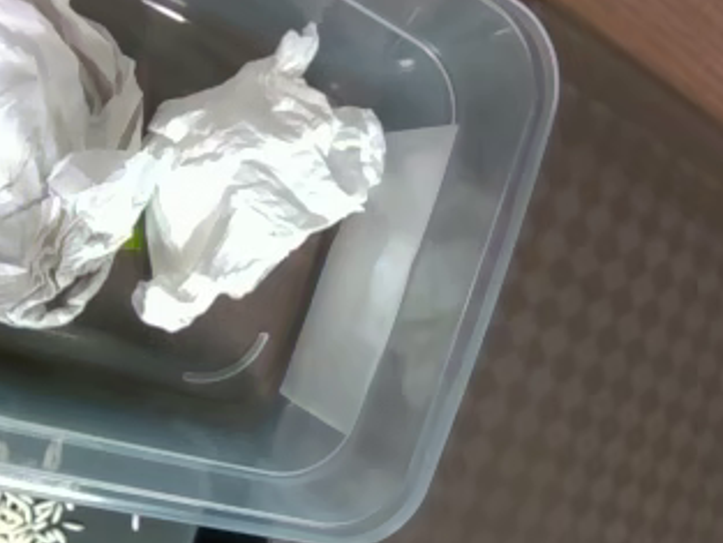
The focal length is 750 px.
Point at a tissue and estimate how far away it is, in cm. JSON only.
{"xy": [266, 158], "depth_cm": 18.5}
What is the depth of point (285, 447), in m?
0.22
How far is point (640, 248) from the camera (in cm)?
32.4
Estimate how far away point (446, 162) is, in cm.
20.2
